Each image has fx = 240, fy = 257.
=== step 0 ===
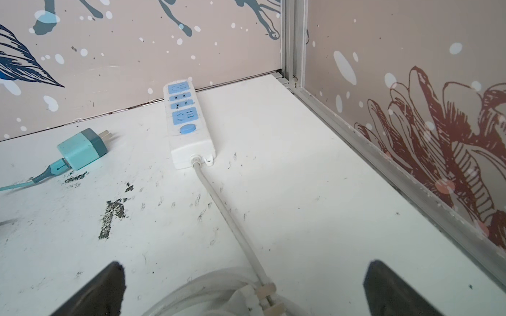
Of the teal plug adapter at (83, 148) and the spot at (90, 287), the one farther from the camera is the teal plug adapter at (83, 148).
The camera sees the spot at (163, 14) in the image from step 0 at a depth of 39.5 cm.
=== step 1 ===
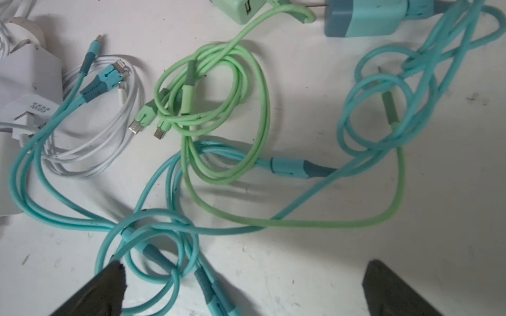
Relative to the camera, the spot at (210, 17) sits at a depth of 19.1 cm.
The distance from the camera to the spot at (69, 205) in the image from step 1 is 17.3 cm.
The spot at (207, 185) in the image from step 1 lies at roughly 17.4 cm from the camera.
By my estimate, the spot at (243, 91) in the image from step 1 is 16.8 cm from the camera.
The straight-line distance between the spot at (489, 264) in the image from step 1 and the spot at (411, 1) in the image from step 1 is 14.8 cm.
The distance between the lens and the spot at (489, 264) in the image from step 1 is 14.3 cm.
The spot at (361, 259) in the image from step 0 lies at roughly 21.1 cm from the camera.
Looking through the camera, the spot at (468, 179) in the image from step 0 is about 26.0 cm away.
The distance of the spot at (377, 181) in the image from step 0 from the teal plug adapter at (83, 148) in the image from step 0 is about 35.2 cm.
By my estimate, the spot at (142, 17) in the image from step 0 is 38.8 cm from the camera.
